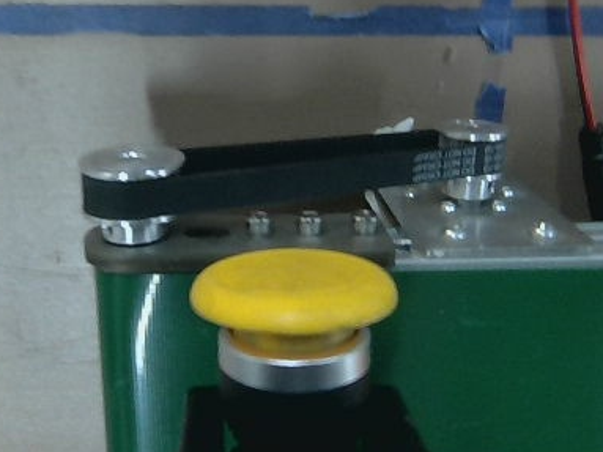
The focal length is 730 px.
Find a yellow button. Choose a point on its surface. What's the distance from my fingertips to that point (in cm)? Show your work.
Where the fingertips would meet: at (290, 431), depth ≈ 16.0 cm
Yellow button: at (284, 292), depth ≈ 14.3 cm
Forward = object depth - fingertip depth = 14.3 - 16.0 = -1.7 cm
Right of the fingertips ≈ -0.3 cm
Down from the fingertips ≈ -3.3 cm
Distance = √(forward² + right² + down²) = √((-1.7)² + (-0.3)² + (-3.3)²) = 3.7 cm
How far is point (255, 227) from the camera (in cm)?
19.6
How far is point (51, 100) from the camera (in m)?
0.25
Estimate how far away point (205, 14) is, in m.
0.24
